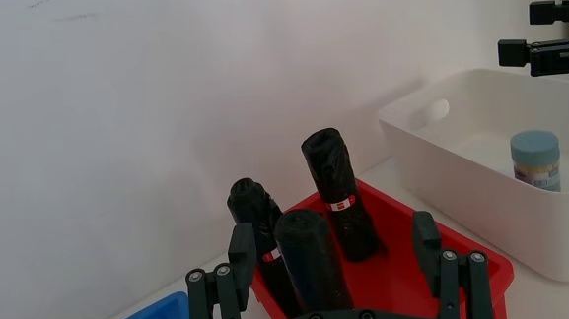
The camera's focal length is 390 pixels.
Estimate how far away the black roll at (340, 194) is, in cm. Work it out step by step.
Real span ≈ 3.8 cm
Edge pixels: (323, 201), (357, 189)
Span in the image = √((357 − 323)² + (201 − 189)²) = 36 px
Depth = focal length × real span / span in the image = 390 × 3.8 / 36 = 41.2 cm
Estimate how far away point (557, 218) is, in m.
0.319
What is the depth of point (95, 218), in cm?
45.5
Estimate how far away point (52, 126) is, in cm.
41.9
